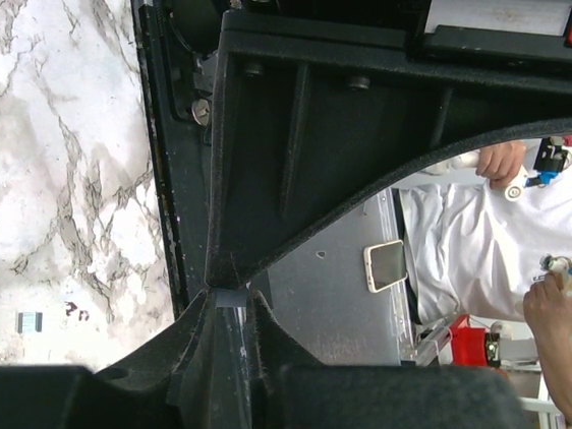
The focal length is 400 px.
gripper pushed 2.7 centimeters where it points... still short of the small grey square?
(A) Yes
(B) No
A

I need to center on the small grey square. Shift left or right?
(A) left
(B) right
A

